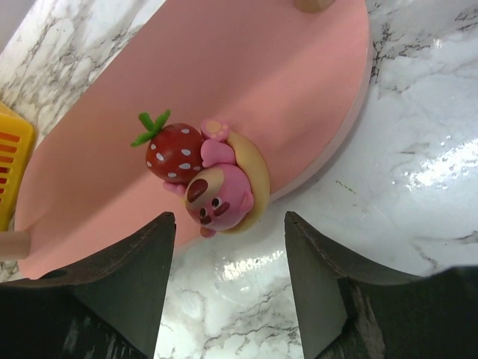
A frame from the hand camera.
Question: Coming at the strawberry figurine @ <173, 152> from the same side as the marble @ <393, 197>: is that the left or right in the camera image?
Answer: right

Question: If the strawberry figurine @ <173, 152> were knocked directly away from the marble @ <393, 197>, would it slide toward the left or right edge of the picture?
Answer: left

